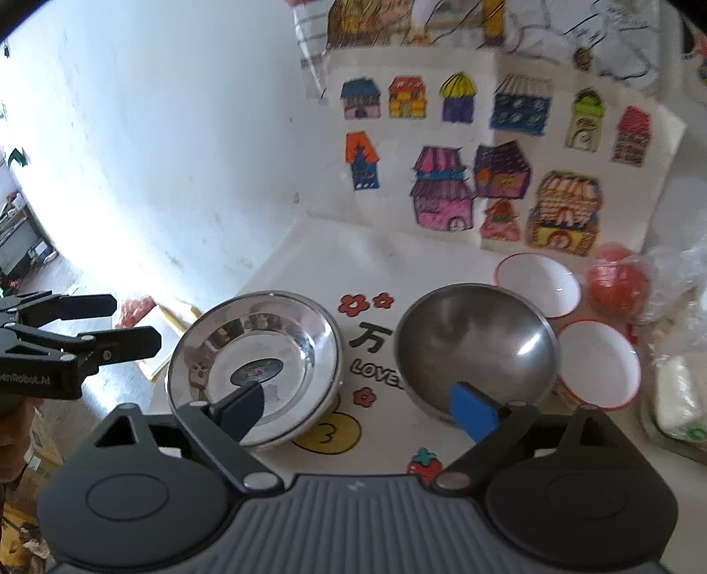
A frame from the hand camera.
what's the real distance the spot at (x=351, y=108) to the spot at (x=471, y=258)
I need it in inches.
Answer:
8.6 inches
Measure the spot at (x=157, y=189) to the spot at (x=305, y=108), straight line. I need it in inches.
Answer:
19.1 inches
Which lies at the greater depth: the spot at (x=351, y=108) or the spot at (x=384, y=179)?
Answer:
The spot at (x=384, y=179)
